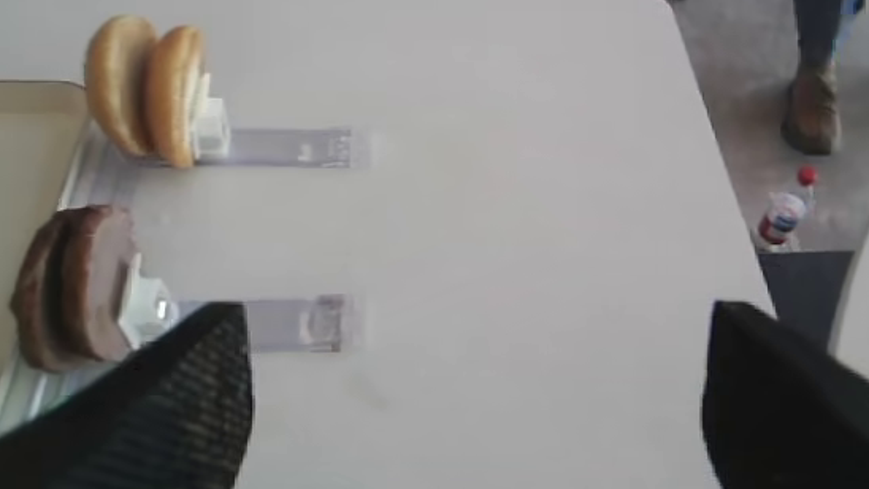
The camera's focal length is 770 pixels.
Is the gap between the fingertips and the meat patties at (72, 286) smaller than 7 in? No
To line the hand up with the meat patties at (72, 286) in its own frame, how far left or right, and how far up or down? 8.1 in left; 4.8 in down
